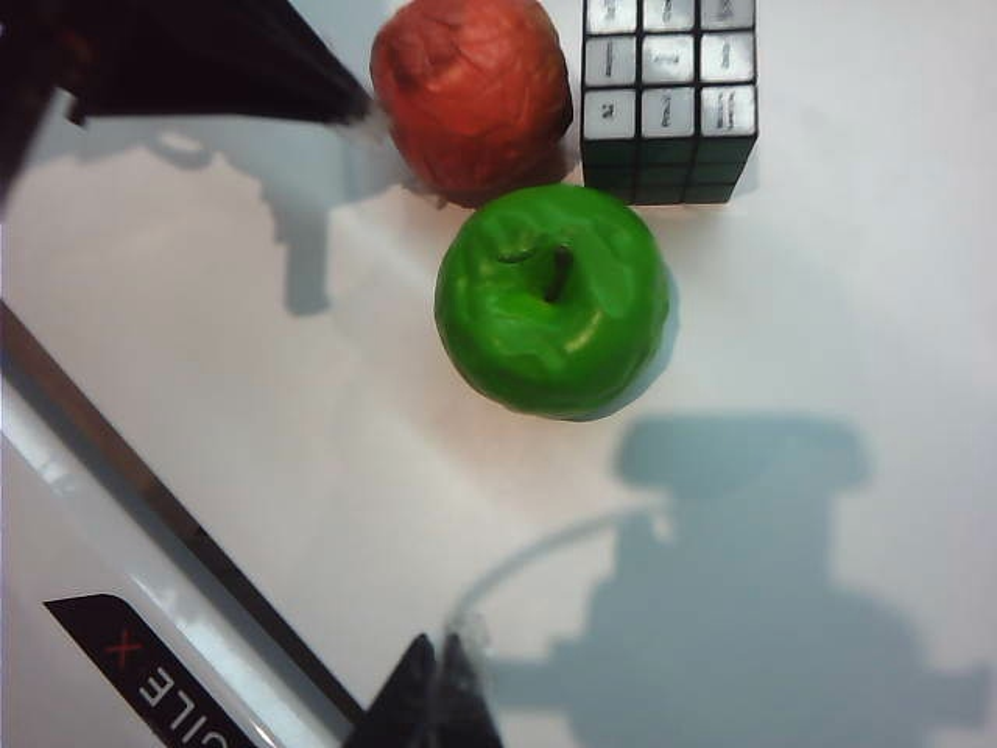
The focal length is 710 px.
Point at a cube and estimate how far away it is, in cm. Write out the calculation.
Pixel: (669, 97)
Opposite edges: (583, 102), (756, 102)
Size in the image = 756 - 583 = 173 px
Physical size ~ 5.5 cm
Depth = focal length * physical size / size in the image = 710 * 5.5 / 173 = 22.6 cm
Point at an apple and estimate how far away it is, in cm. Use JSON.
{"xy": [553, 298], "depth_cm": 22.2}
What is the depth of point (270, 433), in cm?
29.4
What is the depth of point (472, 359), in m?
0.23
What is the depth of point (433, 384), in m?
0.29
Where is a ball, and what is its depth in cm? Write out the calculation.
Pixel: (471, 94)
Opposite edges: (388, 119), (565, 69)
Size in the image = sqrt((565 - 388)**2 + (119 - 69)**2) = 184 px
Physical size ~ 6.3 cm
Depth = focal length * physical size / size in the image = 710 * 6.3 / 184 = 24.3 cm
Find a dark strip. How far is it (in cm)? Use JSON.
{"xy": [190, 532], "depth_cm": 29.4}
